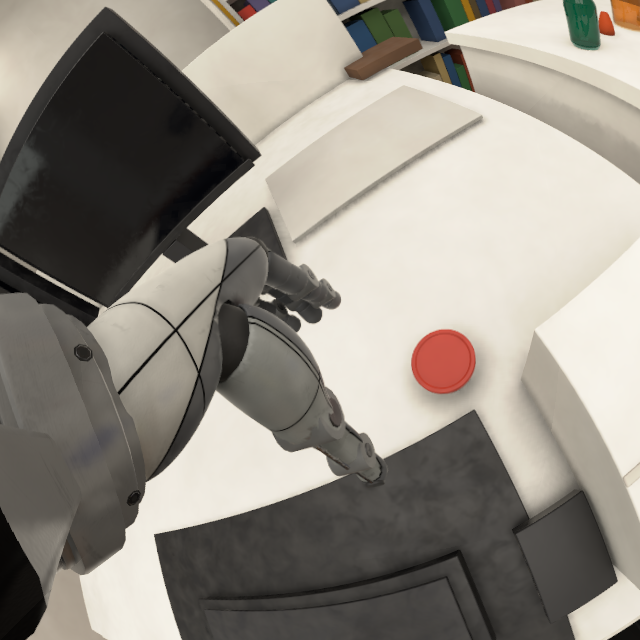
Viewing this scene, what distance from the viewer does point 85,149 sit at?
36.6 centimetres

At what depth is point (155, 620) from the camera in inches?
16.55

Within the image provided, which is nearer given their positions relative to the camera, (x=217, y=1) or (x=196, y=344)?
(x=196, y=344)

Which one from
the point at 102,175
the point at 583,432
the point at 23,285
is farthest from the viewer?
the point at 23,285

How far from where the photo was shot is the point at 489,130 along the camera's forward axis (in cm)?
50.0

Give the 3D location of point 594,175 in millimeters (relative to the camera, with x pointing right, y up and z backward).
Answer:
(480, 253, -339)

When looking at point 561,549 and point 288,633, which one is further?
point 288,633

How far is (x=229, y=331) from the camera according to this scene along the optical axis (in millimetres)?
83

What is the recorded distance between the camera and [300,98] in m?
0.988

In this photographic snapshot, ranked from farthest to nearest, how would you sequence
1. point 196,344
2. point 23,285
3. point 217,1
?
point 217,1 > point 23,285 > point 196,344

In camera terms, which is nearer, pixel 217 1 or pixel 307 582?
pixel 307 582

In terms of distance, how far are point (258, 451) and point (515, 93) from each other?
1005 mm

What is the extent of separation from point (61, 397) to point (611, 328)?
11.30 inches

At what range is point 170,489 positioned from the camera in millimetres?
565

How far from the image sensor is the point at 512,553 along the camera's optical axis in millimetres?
232

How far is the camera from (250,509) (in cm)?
44.6

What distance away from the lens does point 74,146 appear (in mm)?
351

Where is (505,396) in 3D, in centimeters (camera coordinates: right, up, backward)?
(23.2, -9.6, -32.6)

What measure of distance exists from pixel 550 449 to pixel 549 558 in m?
0.131

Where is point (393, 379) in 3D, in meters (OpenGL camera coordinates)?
(0.104, -0.084, -0.419)

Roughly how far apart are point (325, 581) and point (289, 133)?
1.235m

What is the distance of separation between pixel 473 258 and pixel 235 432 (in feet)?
1.672

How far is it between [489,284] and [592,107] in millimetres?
479
